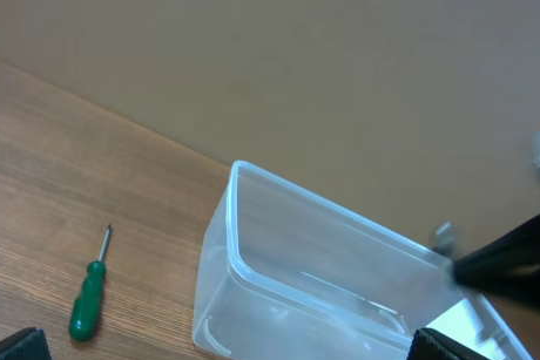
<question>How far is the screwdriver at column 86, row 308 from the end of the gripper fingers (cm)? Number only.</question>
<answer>20.8</answer>
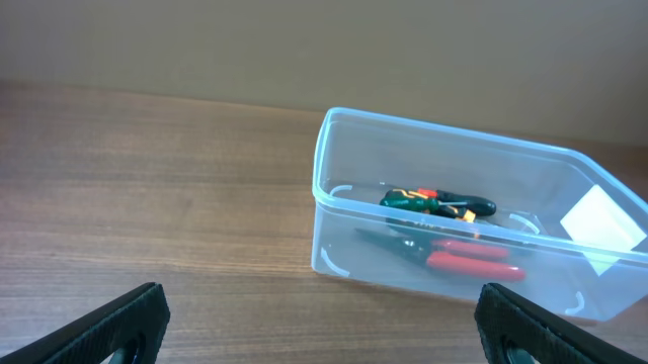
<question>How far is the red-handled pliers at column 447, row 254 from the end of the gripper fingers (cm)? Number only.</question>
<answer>20.3</answer>
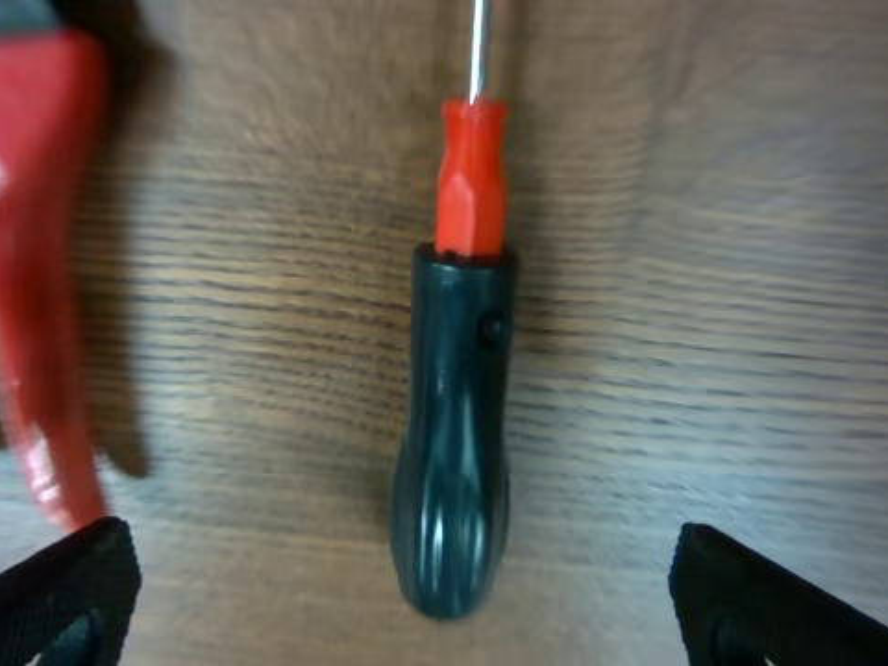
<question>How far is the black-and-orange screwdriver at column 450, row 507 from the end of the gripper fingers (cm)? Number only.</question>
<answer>1.5</answer>
